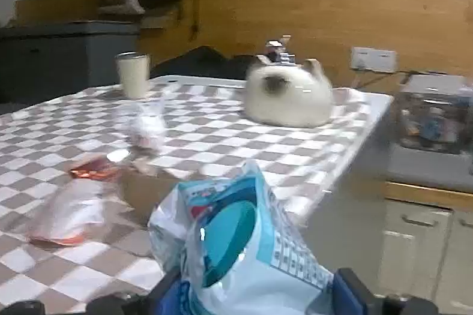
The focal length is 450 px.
est. length of the teal lid: 2 cm
the teal lid depth value: 12 cm
the teal lid at (x=230, y=228) to the cup at (x=134, y=66) dist: 94 cm
